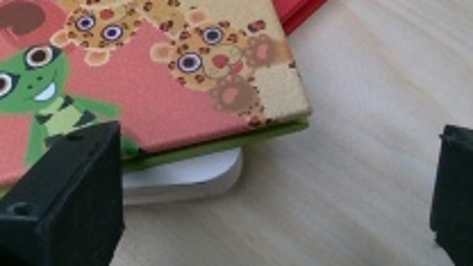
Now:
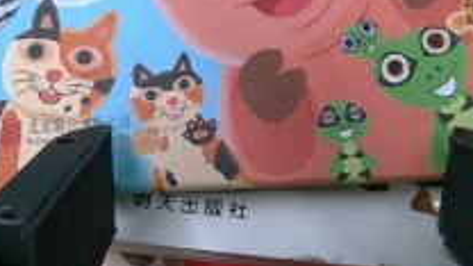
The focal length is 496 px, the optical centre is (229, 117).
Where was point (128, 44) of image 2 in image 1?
out of view
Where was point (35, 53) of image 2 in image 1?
out of view
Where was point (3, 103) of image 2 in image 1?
out of view
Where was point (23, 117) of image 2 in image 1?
out of view
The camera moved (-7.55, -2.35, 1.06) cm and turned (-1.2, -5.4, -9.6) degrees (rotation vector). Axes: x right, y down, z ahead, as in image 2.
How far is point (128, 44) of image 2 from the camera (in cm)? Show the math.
Match in image 1: out of view, so can't triangulate
Depth by eye ≈ 9.7 cm
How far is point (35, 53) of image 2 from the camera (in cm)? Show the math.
Match in image 1: out of view, so can't triangulate
Depth by eye ≈ 9.7 cm
